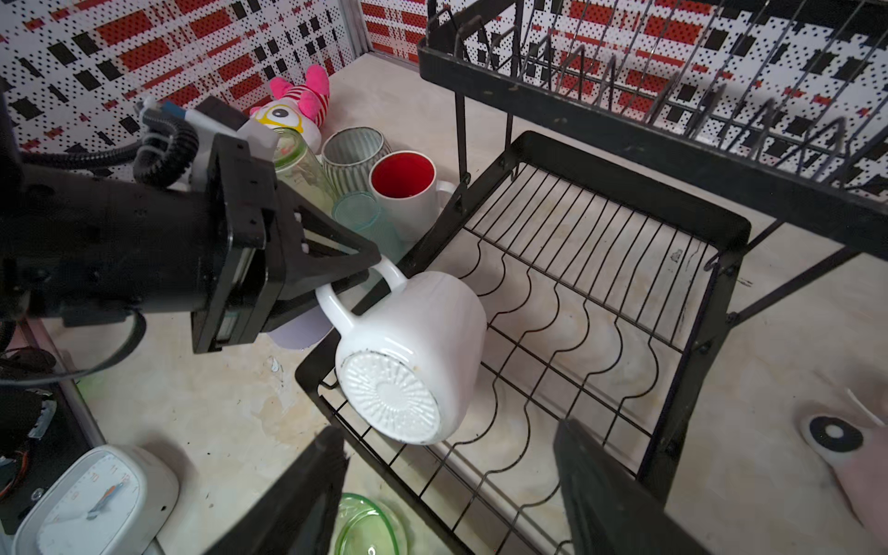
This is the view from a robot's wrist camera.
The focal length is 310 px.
Q1. Calling sorted(objects, key=lambda o: o.y) on pixel coordinates with y pointing down, which is last, the white mug or the teal tumbler? Answer in JSON.
A1. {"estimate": "the white mug"}

Q2. A helper must lay a rope straight from the camera to one object. Which requires the longest rope, the teal tumbler or the white mug? Answer in JSON.
A2. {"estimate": "the teal tumbler"}

Q3. If the teal tumbler and the white mug swapped places, would the teal tumbler end up farther from the camera than it is now? Answer in JSON.
A3. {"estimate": "no"}

Q4. Looking from the bottom of the picture upward, is the white mug seen earlier than the teal tumbler? Answer in JSON.
A4. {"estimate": "yes"}

